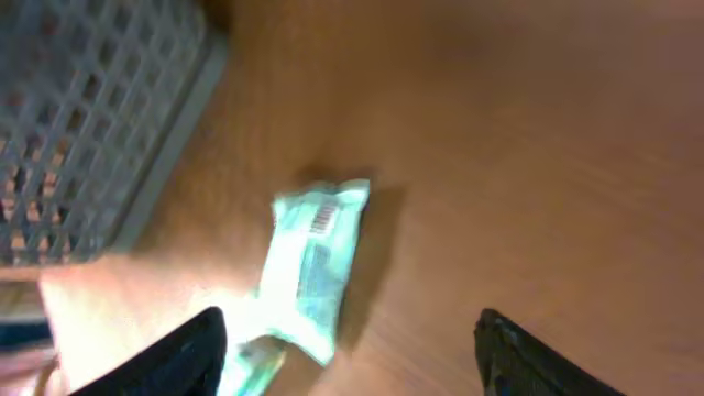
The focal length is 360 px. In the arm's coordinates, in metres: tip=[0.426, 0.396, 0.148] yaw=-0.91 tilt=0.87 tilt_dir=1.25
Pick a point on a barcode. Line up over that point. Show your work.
Barcode: at (322, 218)
Where the gripper would land: (486, 308)
Error right in the image ≈ -0.100 m
Error up in the image ≈ 0.060 m
Image right, in the arm's axes = (cos(yaw), sin(yaw)) = (cos(-0.91), sin(-0.91)) = (0.614, -0.790)
Image up, in the arm's axes = (-sin(yaw), cos(yaw)) = (0.790, 0.614)
Move = error right · image right + error up · image up = -0.100 · (0.614, -0.790) + 0.060 · (0.790, 0.614) = (-0.014, 0.116) m
New position = tip + move = (0.426, 0.396) + (-0.014, 0.116) = (0.412, 0.512) m
Distance to move = √((-0.014)² + 0.116²) = 0.117 m
Lined up to begin with (within 0.02 m)? 0.117 ≥ 0.02, so no
